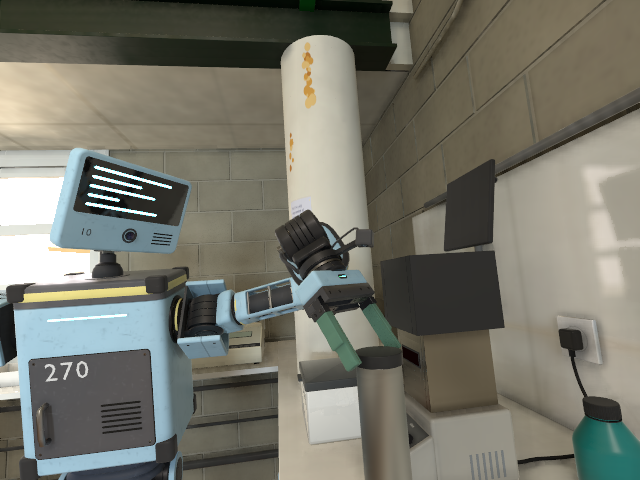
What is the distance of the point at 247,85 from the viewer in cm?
143.6

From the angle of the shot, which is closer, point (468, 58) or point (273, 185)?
point (468, 58)

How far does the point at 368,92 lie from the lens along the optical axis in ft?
5.095

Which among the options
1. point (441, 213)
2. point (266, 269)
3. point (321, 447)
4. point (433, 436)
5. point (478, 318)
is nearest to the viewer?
point (433, 436)

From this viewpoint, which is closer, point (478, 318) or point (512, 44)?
point (478, 318)

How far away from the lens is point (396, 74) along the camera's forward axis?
4.685 feet

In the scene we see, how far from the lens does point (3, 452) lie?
1707 mm

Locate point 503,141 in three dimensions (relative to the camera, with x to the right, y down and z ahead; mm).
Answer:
(489, -263, 857)

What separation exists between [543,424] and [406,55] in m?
1.369

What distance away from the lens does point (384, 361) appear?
15.47 inches

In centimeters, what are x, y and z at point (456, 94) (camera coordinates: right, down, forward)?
(45.1, -48.1, 106.2)

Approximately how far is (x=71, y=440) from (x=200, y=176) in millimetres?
1557

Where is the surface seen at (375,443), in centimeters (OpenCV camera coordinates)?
(6.7, 24.5, 38.7)

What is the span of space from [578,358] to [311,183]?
0.837 meters

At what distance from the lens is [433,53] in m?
1.193

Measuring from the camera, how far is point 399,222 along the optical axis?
1598mm

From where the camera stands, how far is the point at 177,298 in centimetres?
87.7

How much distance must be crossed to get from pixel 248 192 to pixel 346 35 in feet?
3.576

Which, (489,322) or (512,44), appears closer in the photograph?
(489,322)

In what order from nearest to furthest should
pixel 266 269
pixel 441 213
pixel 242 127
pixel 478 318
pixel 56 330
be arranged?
pixel 478 318
pixel 56 330
pixel 441 213
pixel 242 127
pixel 266 269

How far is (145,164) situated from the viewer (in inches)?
78.69

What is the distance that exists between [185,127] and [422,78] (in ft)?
4.108

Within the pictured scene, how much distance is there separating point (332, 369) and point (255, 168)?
1572 millimetres
